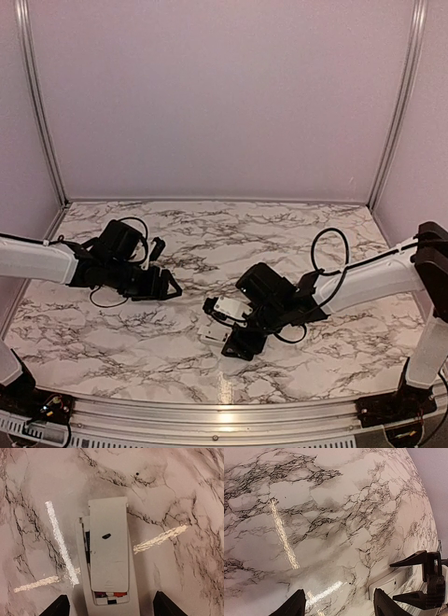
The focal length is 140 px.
From the viewpoint of this photo, the remote at 112,614 is 7.8 centimetres away.
The camera's distance to the batteries at 118,594 comes out to 8.1 centimetres.
Going straight from point 29,612 to the batteries at 118,594 covers 10.0 centimetres.
The camera's distance to point 29,612 comes out to 10.2 centimetres.
The distance between the lens and the white cover at 108,546 is 8.2 centimetres.
Comparing point 169,545 with point 128,569, the nearer to the camera is point 128,569.
Of point 192,530 and point 129,605, the one in front from the camera's view is point 129,605.
Between point 116,573 and point 131,537, the one more in the foreground is point 116,573.
